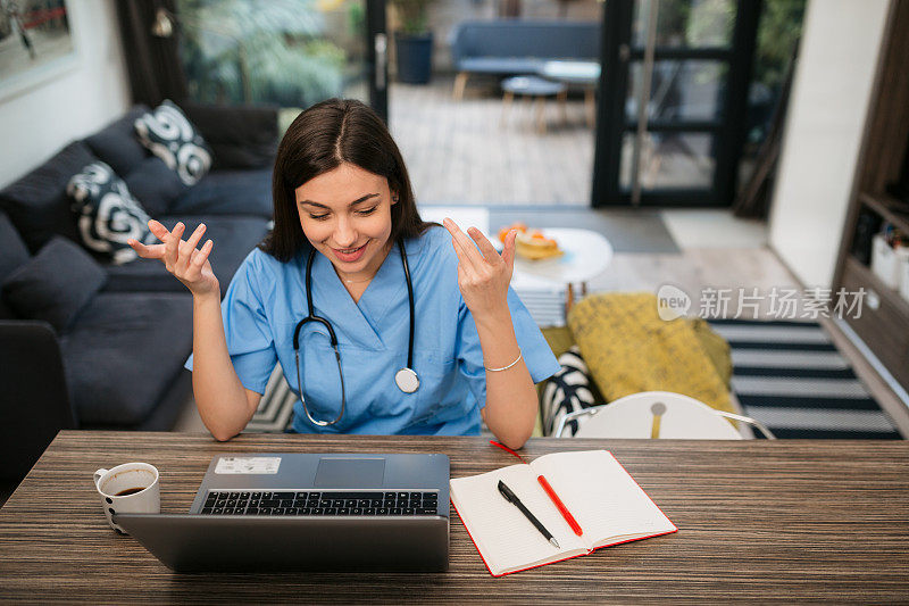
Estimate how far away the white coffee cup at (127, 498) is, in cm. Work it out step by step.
Edges: (124, 463), (124, 533)
Real size across the line of sight ~ 9.9 cm
Size in pixels = 533 - 463 = 70 px
Focal length ~ 760 px
Distance = focal length * real size / size in pixels = 760 * 9.9 / 70 = 107.5 cm
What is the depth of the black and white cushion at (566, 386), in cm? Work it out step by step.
Edges: (583, 360), (544, 435)
Real size across the line of sight ~ 20.7 cm
Size in pixels = sqrt((583 - 544)**2 + (435 - 360)**2) = 85 px
Distance = focal length * real size / size in pixels = 760 * 20.7 / 85 = 185.1 cm
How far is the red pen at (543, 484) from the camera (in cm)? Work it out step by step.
Edges: (494, 440), (582, 534)
Real size across the line of sight ~ 18.2 cm
Size in pixels = sqrt((582 - 494)**2 + (534 - 440)**2) = 129 px
Distance = focal length * real size / size in pixels = 760 * 18.2 / 129 = 107.2 cm
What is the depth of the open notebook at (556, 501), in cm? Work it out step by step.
Edges: (450, 481), (675, 530)
Real size across the line of sight ~ 32.9 cm
Size in pixels = sqrt((675 - 450)**2 + (530 - 481)**2) = 230 px
Distance = focal length * real size / size in pixels = 760 * 32.9 / 230 = 108.7 cm
